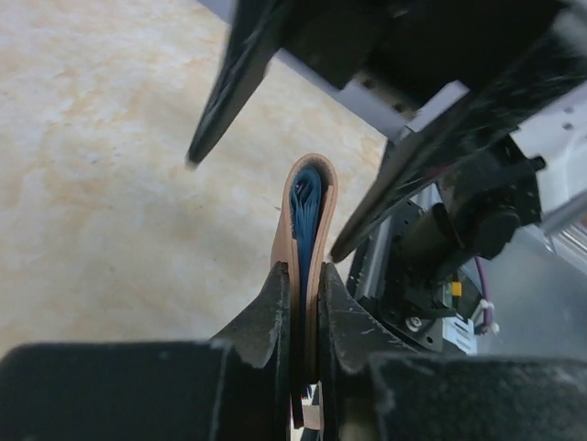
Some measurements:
Looking at point x=545, y=50 and point x=6, y=252, what sits nearer the lens is point x=545, y=50.
The depth at point x=555, y=256 is 24 inches.
Of point x=369, y=284 and point x=365, y=322, nearest the camera position is point x=365, y=322.
